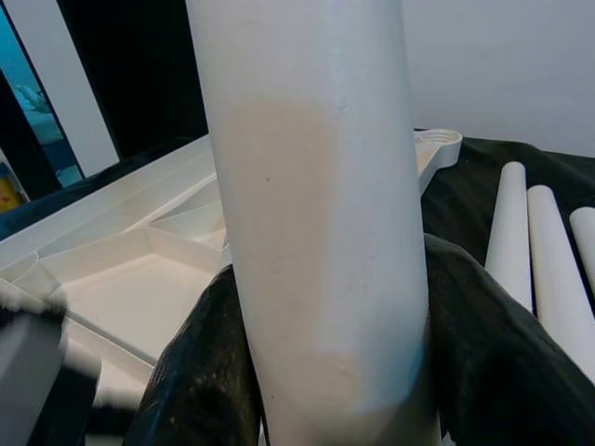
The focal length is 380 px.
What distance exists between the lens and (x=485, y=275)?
65mm

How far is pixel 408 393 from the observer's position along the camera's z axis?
2.43 inches

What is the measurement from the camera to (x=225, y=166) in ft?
0.205

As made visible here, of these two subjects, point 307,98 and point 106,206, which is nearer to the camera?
point 307,98

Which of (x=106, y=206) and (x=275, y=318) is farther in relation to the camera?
(x=106, y=206)

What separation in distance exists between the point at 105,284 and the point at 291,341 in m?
0.321

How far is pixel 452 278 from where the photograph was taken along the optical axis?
0.064 meters

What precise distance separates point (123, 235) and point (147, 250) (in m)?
0.027

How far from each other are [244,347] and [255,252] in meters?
0.017

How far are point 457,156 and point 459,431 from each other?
53.4 centimetres

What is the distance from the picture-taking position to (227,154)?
61mm

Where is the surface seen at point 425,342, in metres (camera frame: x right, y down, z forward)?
(0.022, 0.021, 0.064)

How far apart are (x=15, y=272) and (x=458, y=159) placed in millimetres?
554

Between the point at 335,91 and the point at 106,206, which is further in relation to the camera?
the point at 106,206

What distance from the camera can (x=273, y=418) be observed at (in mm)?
66

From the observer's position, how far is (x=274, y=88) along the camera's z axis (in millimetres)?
56

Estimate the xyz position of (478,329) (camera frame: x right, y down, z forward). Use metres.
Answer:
(0.027, 0.017, 0.056)

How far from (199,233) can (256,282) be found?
14.39 inches

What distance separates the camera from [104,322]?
0.972 ft

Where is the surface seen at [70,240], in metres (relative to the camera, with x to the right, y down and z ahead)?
(-0.212, 0.022, 0.359)

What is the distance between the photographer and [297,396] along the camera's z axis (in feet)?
0.202
